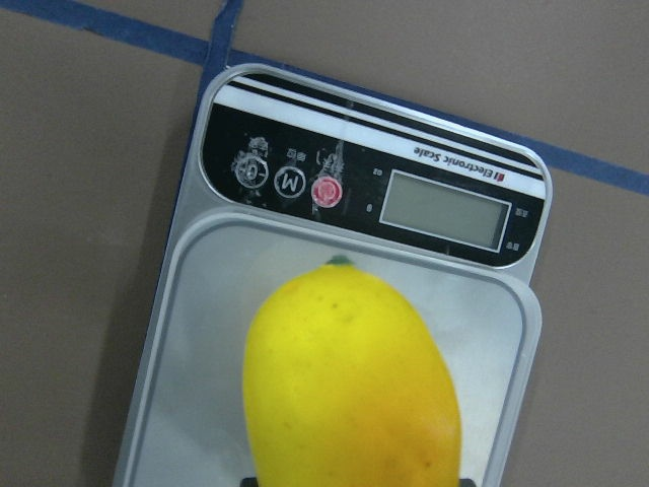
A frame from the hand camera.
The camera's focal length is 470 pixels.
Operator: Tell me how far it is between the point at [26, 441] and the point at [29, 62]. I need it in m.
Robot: 0.146 m
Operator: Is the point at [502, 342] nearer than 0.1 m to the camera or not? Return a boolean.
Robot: False
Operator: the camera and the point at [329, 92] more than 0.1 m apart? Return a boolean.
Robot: True
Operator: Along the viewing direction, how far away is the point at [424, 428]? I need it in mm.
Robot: 133 mm
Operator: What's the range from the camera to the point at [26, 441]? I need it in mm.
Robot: 186 mm
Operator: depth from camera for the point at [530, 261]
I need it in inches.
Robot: 7.8 in
